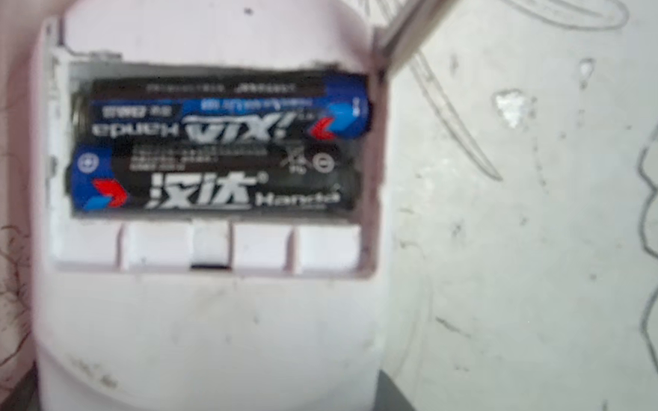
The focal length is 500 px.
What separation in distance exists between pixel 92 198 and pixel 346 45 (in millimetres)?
44

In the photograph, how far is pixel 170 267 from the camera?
7.5 centimetres

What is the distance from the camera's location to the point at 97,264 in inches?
2.82

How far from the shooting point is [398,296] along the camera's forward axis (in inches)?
4.14

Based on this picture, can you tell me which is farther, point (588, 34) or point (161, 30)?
point (588, 34)

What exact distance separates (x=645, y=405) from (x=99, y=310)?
0.107 metres

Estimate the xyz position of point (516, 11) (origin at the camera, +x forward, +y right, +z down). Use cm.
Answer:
(9.6, 3.2, -3.3)

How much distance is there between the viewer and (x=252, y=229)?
7.7 centimetres

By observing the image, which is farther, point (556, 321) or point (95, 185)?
point (556, 321)

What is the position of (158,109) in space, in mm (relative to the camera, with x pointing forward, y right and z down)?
(70, -25, -13)

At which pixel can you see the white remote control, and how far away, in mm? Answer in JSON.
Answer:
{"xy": [205, 375], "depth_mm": 78}

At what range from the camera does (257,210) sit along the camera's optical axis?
0.255 ft

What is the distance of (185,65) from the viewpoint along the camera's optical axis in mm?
69

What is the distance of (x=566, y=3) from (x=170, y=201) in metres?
0.077

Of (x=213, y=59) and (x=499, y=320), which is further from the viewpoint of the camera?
(x=499, y=320)

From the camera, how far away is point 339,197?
0.081m

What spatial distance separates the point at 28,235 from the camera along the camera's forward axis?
0.085 m

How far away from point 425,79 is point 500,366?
0.054 meters
